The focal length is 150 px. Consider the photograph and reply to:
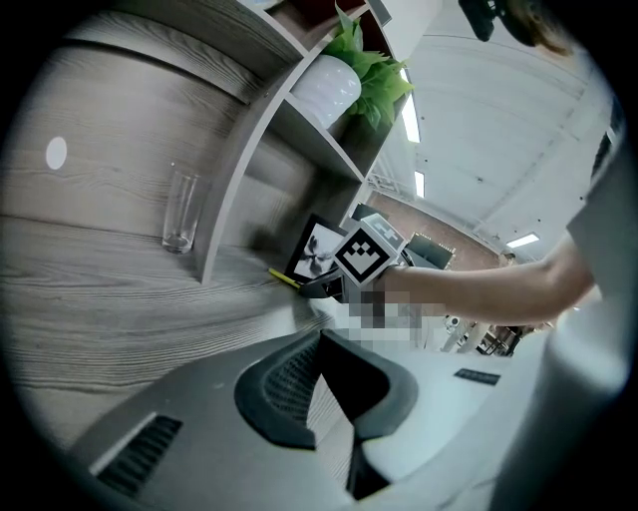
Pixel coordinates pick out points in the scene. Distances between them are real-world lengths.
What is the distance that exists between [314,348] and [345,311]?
241mm

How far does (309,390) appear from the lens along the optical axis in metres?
0.08

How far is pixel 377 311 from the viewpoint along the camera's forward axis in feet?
0.70

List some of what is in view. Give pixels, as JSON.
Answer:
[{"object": "clear glass", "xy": [178, 210]}]

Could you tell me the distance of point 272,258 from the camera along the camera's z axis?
14.68 inches

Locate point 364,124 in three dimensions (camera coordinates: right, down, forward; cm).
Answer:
(12.5, -33.8, 31.7)

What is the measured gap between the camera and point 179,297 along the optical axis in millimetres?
143

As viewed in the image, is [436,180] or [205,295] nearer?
[205,295]

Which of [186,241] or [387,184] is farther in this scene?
[387,184]

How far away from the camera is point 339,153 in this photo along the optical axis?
0.23 meters

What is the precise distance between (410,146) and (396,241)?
334.5 cm

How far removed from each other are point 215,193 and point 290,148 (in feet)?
0.67

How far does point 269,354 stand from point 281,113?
26.1 cm

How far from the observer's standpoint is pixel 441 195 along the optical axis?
3128 millimetres

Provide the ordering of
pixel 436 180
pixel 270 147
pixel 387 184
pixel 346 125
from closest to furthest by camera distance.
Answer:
1. pixel 270 147
2. pixel 346 125
3. pixel 436 180
4. pixel 387 184

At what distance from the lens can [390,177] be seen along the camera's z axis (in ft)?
12.93

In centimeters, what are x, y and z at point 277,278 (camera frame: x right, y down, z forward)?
(-8.2, 5.6, 30.5)

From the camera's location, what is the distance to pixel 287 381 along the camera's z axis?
64 millimetres
